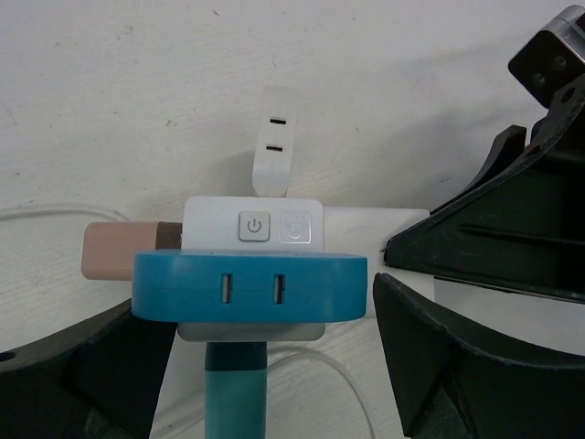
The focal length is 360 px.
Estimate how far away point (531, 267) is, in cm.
15.7
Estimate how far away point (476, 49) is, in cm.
31.2
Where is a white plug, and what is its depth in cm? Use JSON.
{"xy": [272, 159], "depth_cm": 16.8}
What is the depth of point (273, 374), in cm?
22.1
